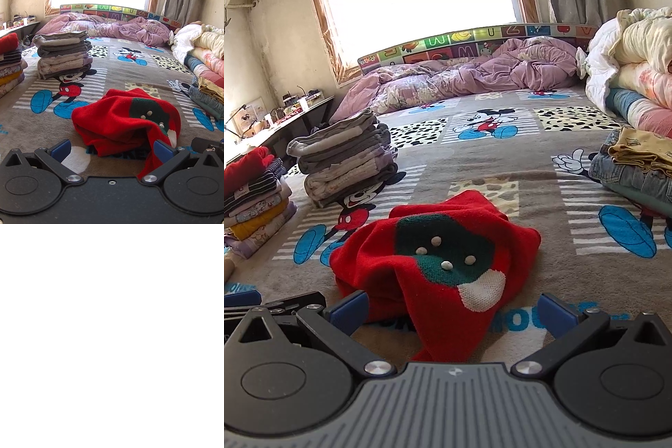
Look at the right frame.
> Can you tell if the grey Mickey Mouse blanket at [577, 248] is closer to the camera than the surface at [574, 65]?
yes
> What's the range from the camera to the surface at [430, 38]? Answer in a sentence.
The surface at [430, 38] sits 140.5 cm from the camera.
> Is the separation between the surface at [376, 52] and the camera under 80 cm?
no
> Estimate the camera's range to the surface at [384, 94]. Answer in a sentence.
The camera sees the surface at [384, 94] at a depth of 140.5 cm.
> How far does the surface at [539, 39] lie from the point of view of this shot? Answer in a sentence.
Relative to the camera, the surface at [539, 39] sits at a depth of 116.1 cm.
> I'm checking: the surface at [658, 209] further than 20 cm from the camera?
yes
